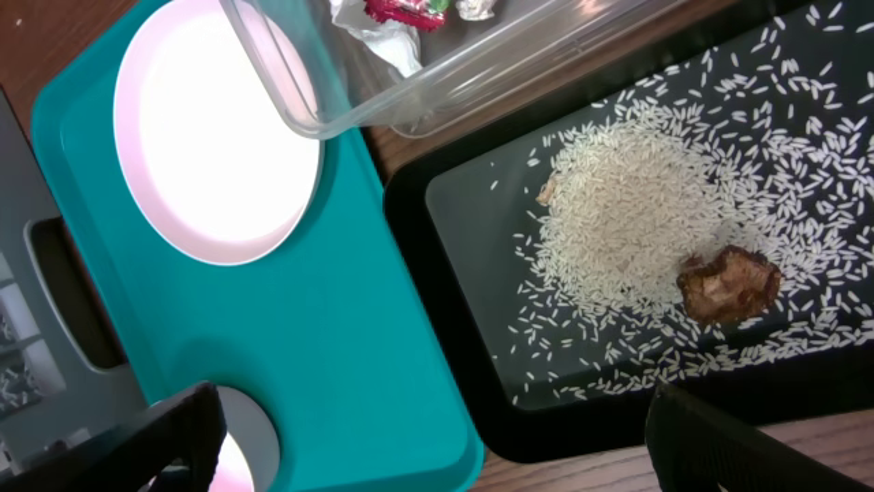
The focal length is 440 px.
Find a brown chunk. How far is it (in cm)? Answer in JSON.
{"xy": [729, 287], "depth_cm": 22.0}
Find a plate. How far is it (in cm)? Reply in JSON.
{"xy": [220, 168], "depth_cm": 33.5}
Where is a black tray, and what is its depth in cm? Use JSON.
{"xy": [814, 384], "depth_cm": 23.2}
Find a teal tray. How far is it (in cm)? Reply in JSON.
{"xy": [298, 327], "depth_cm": 34.4}
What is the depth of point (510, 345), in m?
0.29
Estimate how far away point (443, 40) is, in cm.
25.8
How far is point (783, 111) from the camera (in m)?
0.21
